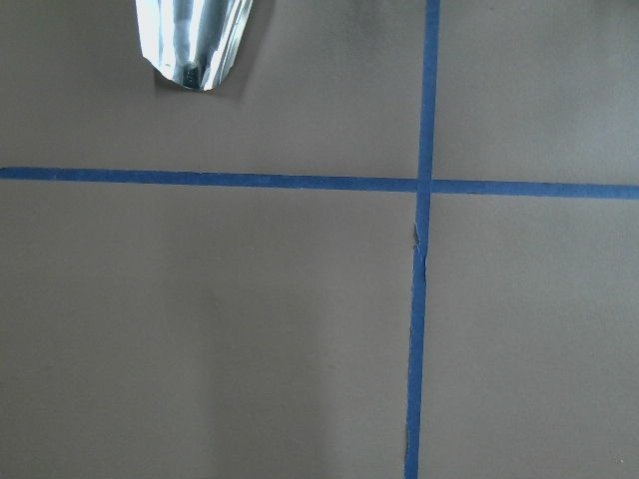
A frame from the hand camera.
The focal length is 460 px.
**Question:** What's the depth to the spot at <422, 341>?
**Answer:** approximately 34.5 cm

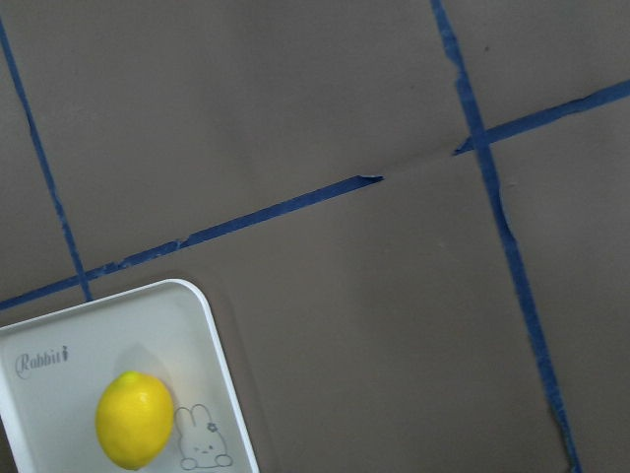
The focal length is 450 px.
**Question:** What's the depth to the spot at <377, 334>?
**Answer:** approximately 36.8 cm

